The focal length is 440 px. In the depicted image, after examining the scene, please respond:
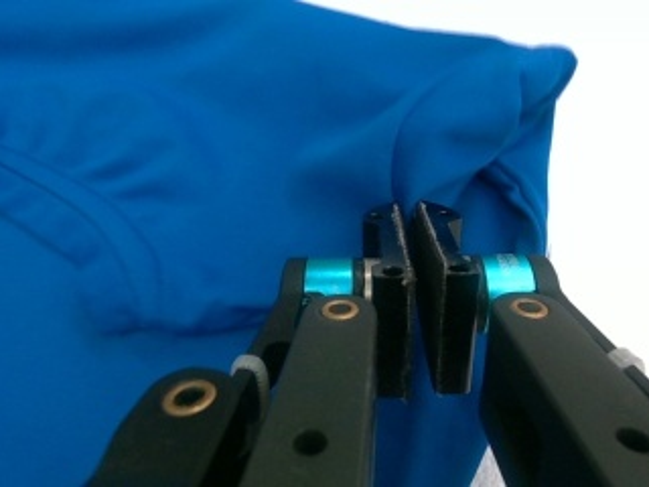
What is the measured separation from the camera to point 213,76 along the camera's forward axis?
17.3cm

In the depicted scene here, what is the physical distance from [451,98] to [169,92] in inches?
4.26

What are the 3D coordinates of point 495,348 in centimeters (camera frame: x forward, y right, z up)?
(6.9, 2.8, -1.7)

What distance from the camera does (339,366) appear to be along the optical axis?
2.33 inches

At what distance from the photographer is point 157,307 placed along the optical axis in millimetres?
151

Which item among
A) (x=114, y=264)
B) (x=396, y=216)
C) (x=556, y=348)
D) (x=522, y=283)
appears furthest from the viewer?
(x=114, y=264)

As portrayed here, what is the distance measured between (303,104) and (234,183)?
0.129 feet

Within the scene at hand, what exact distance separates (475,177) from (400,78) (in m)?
0.045

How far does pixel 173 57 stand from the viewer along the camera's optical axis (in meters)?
0.178

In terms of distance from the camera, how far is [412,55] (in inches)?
6.10

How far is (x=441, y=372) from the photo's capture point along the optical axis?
0.088 m

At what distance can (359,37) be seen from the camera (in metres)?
0.163

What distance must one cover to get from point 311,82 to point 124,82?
0.074 meters

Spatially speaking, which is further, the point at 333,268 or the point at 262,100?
the point at 262,100

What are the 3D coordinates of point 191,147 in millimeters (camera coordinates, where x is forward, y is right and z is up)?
(171, -50, 36)

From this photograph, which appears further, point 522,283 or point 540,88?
point 540,88

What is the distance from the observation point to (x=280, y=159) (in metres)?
0.166

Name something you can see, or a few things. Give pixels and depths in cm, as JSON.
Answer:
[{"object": "blue shirt", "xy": [187, 153], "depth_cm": 17.0}]
